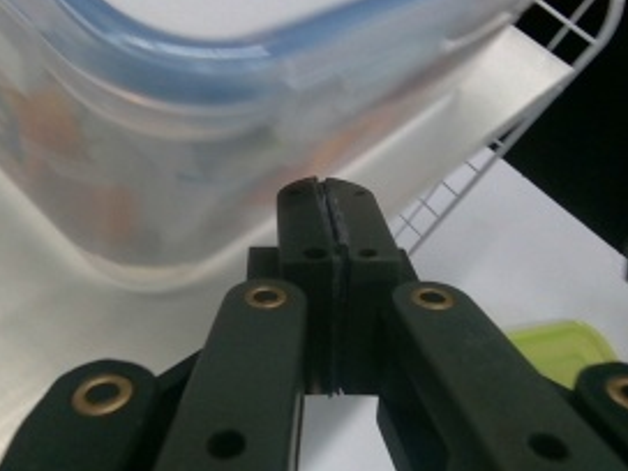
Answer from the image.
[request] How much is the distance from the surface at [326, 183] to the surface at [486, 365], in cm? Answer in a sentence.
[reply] Between the surface at [326, 183] and the surface at [486, 365], the distance is 6.4cm.
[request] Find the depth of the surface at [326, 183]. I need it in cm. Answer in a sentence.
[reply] The surface at [326, 183] has a depth from the camera of 11.8cm.
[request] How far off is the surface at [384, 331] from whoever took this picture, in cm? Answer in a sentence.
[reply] The surface at [384, 331] appears at a camera distance of 8.2cm.
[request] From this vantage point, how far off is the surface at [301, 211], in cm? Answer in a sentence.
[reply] From where the picture was taken, the surface at [301, 211] is about 10.2cm away.
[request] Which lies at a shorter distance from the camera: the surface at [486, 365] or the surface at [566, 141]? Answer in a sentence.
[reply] For the surface at [486, 365] versus the surface at [566, 141], closer to the camera is the surface at [486, 365].
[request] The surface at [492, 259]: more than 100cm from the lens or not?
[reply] Nope
